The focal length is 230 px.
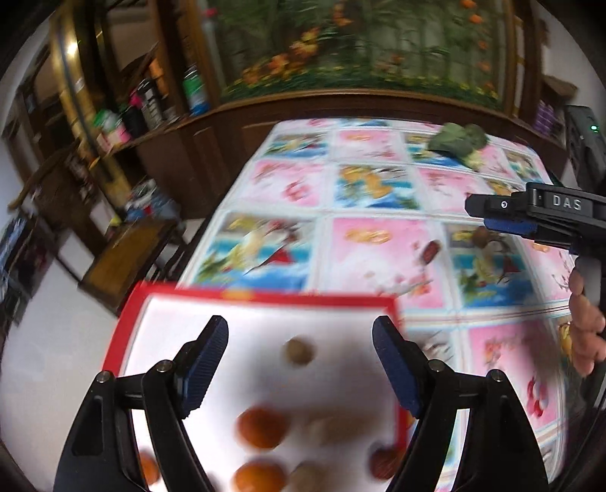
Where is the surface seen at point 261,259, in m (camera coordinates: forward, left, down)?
(0.261, 0.044, 0.003)

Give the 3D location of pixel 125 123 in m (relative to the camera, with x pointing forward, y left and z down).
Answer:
(1.002, 1.134, -0.860)

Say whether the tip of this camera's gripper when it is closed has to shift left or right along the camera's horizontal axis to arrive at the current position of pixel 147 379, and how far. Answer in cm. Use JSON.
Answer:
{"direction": "left", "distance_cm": 5.3}

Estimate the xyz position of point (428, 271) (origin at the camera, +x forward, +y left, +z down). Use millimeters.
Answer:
(225, -137, 17)

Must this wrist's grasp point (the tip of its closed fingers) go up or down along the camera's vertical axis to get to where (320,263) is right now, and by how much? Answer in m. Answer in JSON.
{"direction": "up", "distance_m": 0.027}

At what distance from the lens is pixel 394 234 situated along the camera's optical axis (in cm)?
26.5

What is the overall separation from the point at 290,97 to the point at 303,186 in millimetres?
977

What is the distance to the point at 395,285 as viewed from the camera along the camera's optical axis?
22.1cm

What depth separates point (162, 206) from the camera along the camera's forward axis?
1320 mm

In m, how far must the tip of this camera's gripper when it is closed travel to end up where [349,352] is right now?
0.073

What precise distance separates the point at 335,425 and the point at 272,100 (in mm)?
1316

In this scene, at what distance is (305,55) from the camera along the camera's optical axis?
2.873ft

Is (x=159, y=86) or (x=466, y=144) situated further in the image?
(x=159, y=86)

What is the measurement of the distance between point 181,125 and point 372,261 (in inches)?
52.16

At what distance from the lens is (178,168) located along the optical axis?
4.142 feet

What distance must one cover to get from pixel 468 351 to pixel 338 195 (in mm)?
260

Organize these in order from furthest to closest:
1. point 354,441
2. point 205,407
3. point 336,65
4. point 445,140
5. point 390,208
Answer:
point 336,65
point 445,140
point 390,208
point 205,407
point 354,441

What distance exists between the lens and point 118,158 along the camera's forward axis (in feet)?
4.319

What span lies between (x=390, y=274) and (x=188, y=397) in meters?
0.215

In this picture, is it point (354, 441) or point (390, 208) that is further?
point (390, 208)

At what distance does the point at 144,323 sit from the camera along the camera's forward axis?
8.10 inches

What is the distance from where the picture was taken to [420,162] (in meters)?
0.375

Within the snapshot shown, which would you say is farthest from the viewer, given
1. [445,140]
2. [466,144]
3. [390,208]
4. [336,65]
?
[336,65]

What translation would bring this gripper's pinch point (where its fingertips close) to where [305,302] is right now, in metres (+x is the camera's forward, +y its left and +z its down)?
(0.063, -0.004, 0.005)

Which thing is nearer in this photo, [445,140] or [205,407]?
[205,407]

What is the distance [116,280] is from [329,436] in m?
0.851

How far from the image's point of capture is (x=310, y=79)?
0.992 meters
